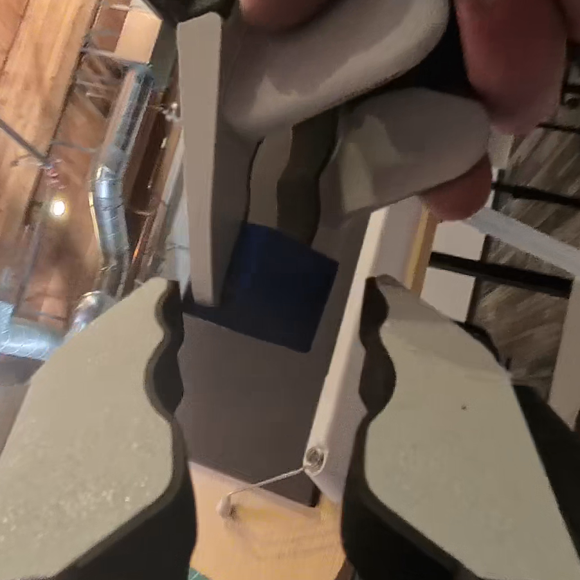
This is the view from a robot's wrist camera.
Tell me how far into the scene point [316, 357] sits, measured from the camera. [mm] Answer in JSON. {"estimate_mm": 286}
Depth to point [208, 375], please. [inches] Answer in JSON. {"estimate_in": 14.6}
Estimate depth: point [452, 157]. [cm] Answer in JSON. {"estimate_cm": 13.8}
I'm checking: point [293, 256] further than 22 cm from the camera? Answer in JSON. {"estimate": false}
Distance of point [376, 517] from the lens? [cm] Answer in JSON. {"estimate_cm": 6.8}
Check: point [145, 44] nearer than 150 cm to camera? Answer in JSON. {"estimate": false}
